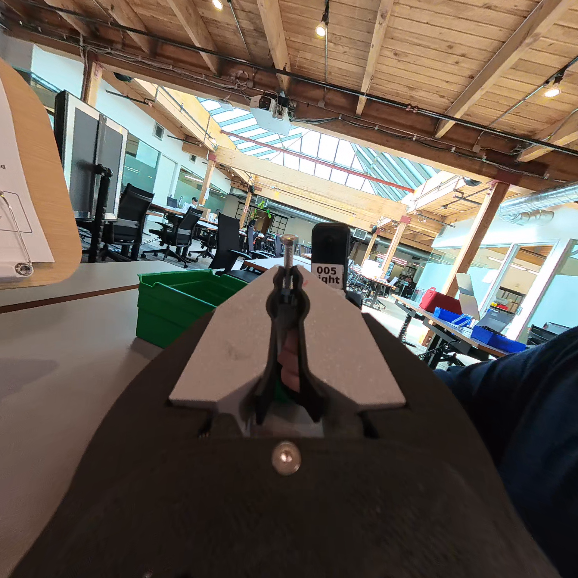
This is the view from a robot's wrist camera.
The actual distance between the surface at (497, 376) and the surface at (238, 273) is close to 7.9 ft.
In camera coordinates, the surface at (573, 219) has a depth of 12.0 ft.
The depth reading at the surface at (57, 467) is 0.6 ft.
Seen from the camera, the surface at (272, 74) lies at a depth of 12.6 ft.
